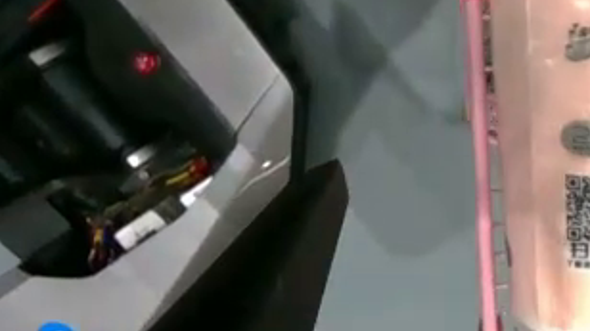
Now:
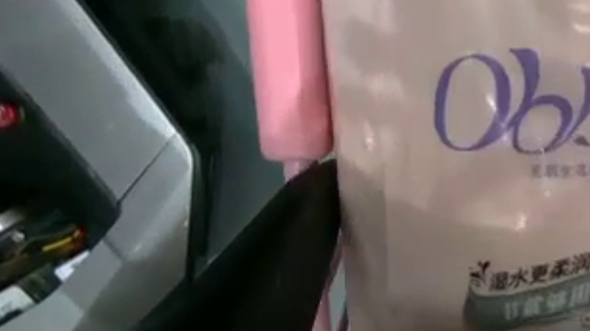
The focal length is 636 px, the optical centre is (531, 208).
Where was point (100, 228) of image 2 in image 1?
[218, 157]
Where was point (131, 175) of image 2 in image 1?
[246, 107]
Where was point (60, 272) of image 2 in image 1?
[184, 199]
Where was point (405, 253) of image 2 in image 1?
[545, 25]
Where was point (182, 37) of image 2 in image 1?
out of view
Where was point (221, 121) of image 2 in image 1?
[302, 70]
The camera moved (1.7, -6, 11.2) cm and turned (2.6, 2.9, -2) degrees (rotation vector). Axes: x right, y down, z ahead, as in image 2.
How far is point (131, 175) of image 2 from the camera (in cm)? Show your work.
In image 1: (246, 107)
Lens distortion: small
Without the rotation = (246, 107) rotated by (-2.6, -2.9, 2) degrees = (212, 124)
Disparity in x = 212 - 131 = 81 px
Pixels from centre = 212 - 531 = -319 px
Depth = (focal length * move right - pixels from centre * move ahead) / disparity = (636 * 1.7 - (-319) * 11.2) / 81 = (1081.2 - (-3572.8)) / 81 = 4654 / 81 = 57.5 cm
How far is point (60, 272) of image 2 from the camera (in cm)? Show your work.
In image 1: (184, 199)
Lens distortion: small
Without the rotation = (184, 199) rotated by (-2.6, -2.9, 2) degrees = (141, 215)
Disparity in x = 141 - 60 = 81 px
Pixels from centre = 141 - 531 = -390 px
Depth = (focal length * move right - pixels from centre * move ahead) / disparity = (636 * 1.7 - (-390) * 11.2) / 81 = (1081.2 - (-4368)) / 81 = 5449.2 / 81 = 67.3 cm
